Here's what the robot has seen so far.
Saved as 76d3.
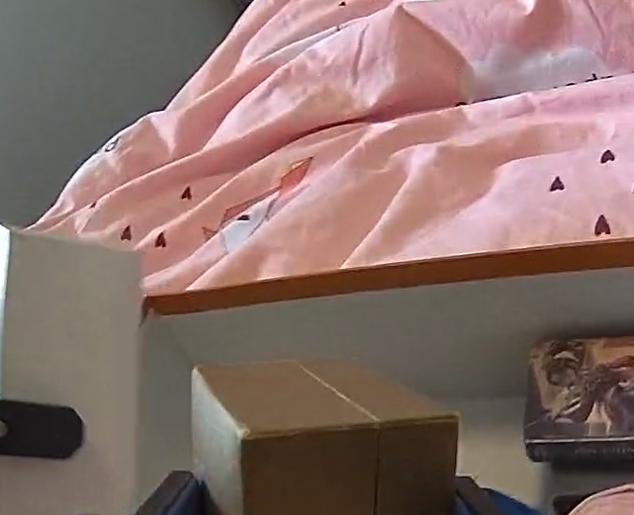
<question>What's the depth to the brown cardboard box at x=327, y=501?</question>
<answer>The distance between the lens and the brown cardboard box at x=327, y=501 is 112 mm.</answer>
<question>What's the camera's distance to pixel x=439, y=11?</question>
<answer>The camera's distance to pixel x=439, y=11 comes out to 648 mm.</answer>
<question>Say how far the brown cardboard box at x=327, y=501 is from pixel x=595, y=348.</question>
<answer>The segment joining the brown cardboard box at x=327, y=501 and pixel x=595, y=348 has a length of 264 mm.</answer>
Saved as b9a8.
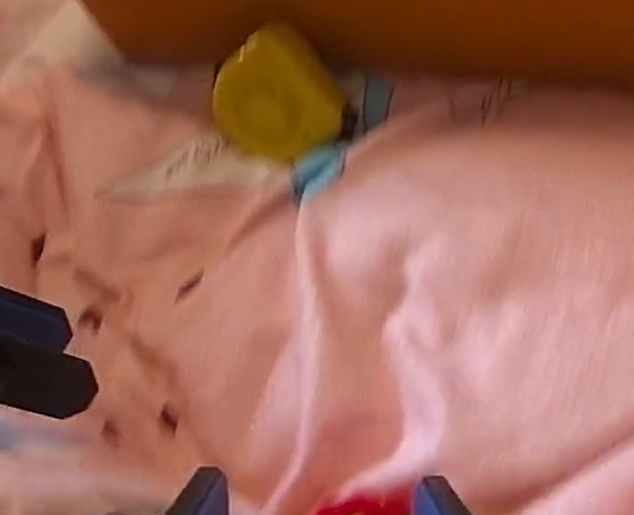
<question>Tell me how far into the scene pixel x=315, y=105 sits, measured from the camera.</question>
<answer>Pixel x=315, y=105 sits 294 mm from the camera.</answer>
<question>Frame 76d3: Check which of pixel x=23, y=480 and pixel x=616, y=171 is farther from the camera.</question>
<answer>Comparing pixel x=616, y=171 and pixel x=23, y=480, the more distant object is pixel x=616, y=171.</answer>
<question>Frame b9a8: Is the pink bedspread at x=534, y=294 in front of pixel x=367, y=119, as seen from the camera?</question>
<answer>Yes.</answer>
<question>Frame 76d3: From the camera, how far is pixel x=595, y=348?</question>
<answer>The z-distance from the camera to pixel x=595, y=348 is 341 mm.</answer>
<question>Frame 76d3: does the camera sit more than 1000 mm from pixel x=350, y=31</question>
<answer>No.</answer>
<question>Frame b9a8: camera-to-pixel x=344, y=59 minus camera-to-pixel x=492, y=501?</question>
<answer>The additional distance from the camera to pixel x=344, y=59, beyond pixel x=492, y=501, is 111 mm.</answer>
